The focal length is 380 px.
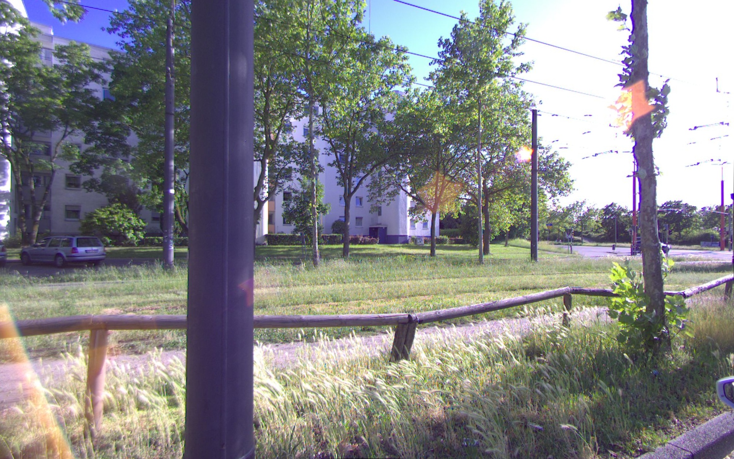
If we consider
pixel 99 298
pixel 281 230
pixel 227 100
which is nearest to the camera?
pixel 227 100

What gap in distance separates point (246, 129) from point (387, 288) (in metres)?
7.82

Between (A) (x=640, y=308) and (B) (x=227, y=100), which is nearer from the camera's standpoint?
(B) (x=227, y=100)

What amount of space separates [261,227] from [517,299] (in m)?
36.2

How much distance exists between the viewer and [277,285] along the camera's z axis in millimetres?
9923

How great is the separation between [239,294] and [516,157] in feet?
87.8

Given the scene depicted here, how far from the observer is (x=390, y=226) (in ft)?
170

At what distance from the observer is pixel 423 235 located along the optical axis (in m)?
53.3

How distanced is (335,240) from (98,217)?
23170mm

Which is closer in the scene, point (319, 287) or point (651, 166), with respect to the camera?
point (651, 166)

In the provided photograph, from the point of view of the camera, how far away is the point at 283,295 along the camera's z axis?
26.9 feet

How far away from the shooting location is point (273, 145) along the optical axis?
23009 mm

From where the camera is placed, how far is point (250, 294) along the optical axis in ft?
26.7

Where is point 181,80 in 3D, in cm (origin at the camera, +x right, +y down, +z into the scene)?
(-88, -68, 176)

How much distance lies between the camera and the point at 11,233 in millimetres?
29043

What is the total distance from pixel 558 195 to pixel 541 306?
99.1ft

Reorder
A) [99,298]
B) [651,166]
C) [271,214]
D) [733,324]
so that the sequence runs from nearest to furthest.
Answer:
1. [651,166]
2. [733,324]
3. [99,298]
4. [271,214]

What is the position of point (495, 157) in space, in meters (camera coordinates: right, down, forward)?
(9.97, -5.68, 29.79)

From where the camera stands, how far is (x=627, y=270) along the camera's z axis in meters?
4.40

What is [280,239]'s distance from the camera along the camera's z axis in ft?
135

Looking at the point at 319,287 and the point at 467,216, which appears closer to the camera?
the point at 319,287

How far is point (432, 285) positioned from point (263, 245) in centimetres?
2538

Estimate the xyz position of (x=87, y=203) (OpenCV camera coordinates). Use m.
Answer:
(-26.60, -2.60, 35.47)
